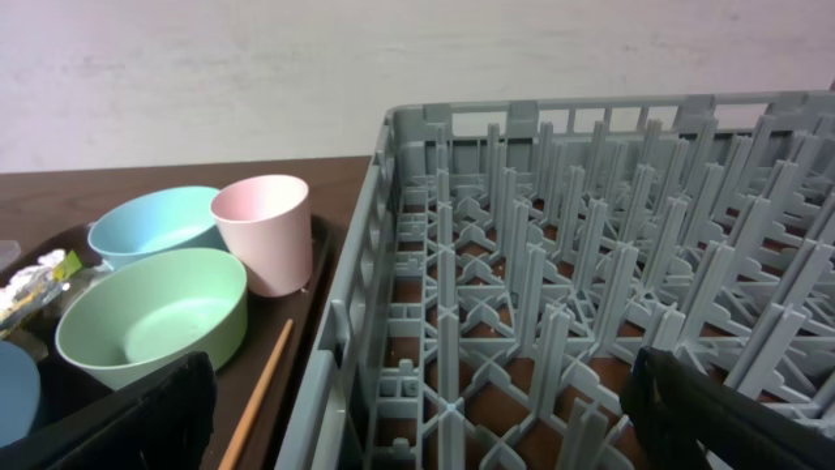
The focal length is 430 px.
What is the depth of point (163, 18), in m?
0.521
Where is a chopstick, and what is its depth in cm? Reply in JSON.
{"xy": [253, 405], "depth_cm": 26.5}
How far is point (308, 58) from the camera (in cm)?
54.4
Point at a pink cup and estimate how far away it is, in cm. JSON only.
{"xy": [258, 206], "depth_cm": 36.1}
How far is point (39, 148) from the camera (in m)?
0.613
